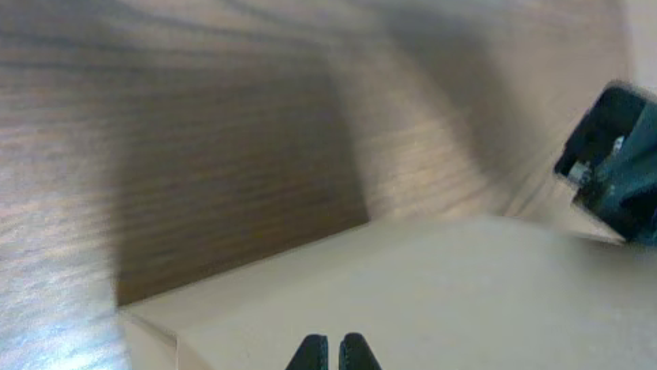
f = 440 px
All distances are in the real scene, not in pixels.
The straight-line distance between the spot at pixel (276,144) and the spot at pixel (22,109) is 0.14 m.
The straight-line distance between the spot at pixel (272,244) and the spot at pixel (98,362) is 0.12 m.
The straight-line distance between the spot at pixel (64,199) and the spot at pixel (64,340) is 0.07 m.
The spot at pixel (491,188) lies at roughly 0.46 m from the camera.
